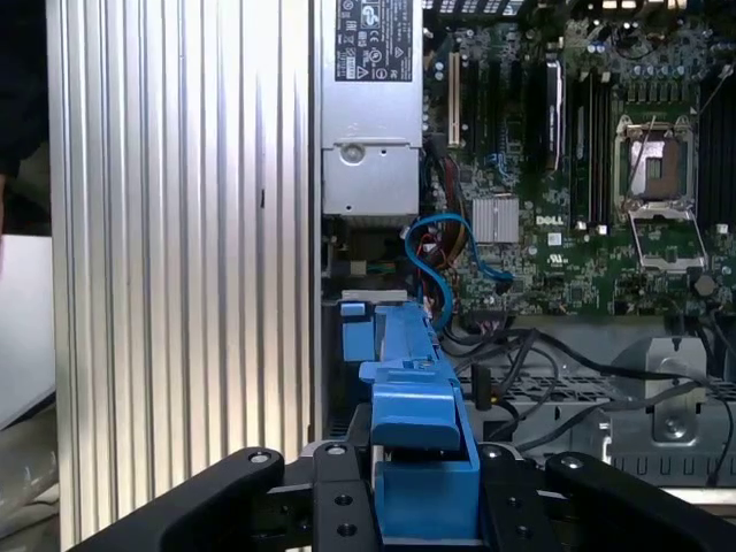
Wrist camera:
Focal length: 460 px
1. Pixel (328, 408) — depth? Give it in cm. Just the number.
36.3
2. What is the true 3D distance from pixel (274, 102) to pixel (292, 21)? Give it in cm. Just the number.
8.4
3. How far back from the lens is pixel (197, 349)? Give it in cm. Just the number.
46.2
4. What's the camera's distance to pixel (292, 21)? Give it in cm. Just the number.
45.7
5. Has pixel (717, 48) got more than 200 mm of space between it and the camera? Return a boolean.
True
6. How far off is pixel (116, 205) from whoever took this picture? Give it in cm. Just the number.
45.8
